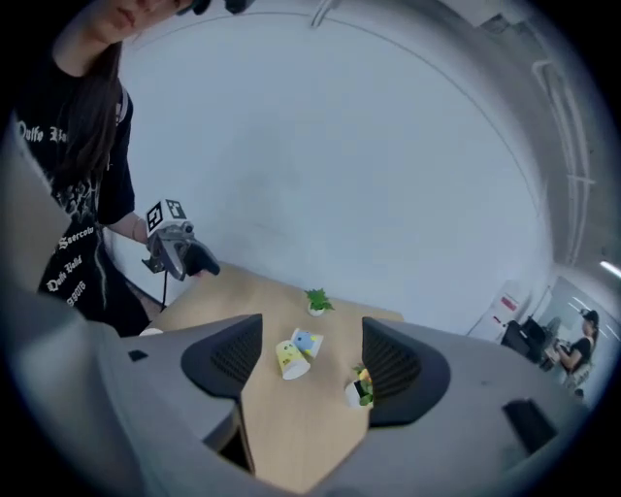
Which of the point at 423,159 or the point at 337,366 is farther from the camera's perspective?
the point at 423,159

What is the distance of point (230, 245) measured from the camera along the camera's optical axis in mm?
653

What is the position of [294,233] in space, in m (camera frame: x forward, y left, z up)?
(0.628, 0.071, 0.046)

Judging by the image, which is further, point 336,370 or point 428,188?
point 428,188

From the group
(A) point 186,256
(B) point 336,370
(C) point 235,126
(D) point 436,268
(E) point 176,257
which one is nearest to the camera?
(E) point 176,257

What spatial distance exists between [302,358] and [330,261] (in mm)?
432

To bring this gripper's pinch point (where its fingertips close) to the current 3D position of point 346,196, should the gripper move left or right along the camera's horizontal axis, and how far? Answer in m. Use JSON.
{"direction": "right", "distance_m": 0.156}

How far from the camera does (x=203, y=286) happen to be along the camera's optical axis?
45.3 cm

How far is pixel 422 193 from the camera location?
0.564 meters

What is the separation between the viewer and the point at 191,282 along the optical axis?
1.448ft

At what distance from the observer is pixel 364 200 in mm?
582

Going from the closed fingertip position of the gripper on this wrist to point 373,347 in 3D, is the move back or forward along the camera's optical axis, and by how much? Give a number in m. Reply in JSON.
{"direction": "back", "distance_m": 0.036}

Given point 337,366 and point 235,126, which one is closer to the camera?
point 337,366

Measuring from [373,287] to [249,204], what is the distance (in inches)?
28.68

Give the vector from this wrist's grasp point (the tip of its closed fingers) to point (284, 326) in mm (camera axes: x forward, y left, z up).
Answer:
(340, 80, -224)

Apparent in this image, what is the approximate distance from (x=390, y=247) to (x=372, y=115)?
1.964 ft

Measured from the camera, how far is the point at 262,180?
55.8 centimetres

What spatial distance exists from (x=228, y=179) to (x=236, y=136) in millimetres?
189

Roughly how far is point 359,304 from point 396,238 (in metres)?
0.379

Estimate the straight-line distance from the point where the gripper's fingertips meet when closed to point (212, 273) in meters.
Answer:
0.286

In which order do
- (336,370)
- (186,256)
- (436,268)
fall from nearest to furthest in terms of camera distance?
(186,256), (336,370), (436,268)

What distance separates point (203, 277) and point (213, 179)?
1.404 ft

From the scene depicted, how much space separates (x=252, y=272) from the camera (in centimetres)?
65.8

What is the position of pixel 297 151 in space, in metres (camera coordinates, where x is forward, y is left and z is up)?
(0.523, 0.054, 0.367)

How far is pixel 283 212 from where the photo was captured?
60.0cm

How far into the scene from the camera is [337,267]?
68.0cm

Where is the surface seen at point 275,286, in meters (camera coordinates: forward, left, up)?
(0.614, 0.157, -0.188)
